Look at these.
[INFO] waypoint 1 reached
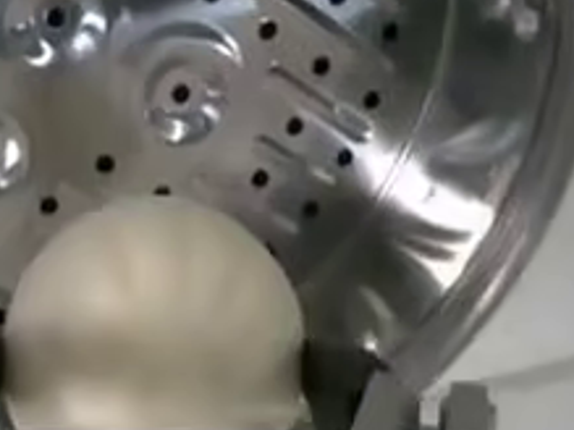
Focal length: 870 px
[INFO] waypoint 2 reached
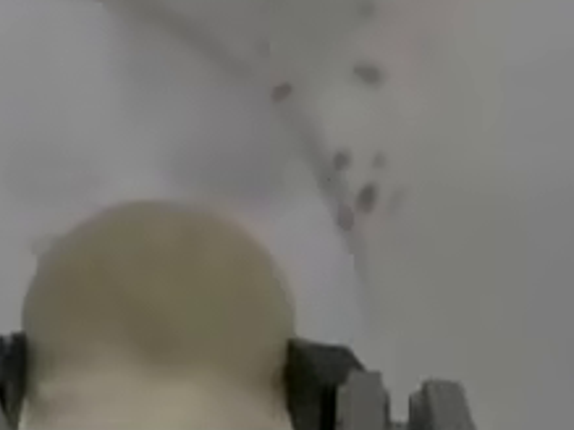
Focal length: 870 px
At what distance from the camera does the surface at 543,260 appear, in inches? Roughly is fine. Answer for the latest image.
16 in

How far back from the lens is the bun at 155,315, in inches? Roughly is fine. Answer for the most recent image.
9 in

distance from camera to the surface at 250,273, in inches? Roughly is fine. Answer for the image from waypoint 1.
9 in

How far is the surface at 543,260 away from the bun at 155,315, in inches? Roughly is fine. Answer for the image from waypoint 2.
9 in

